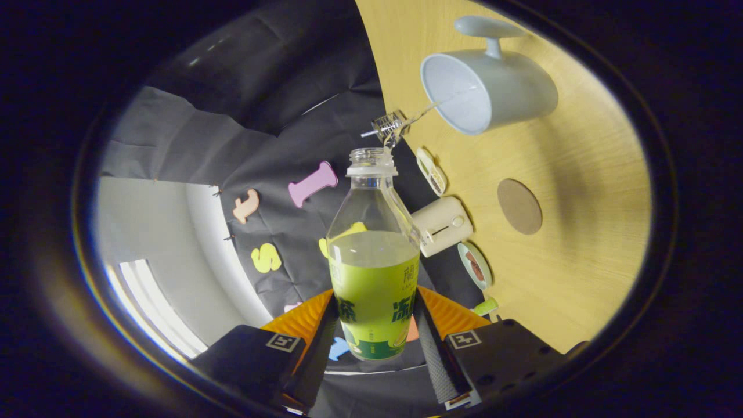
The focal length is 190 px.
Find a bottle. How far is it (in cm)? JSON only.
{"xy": [372, 238], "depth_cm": 9.9}
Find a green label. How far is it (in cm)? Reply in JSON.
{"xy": [375, 291], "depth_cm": 9.8}
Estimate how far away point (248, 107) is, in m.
0.579
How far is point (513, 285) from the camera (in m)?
0.414
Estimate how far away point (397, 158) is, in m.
0.789
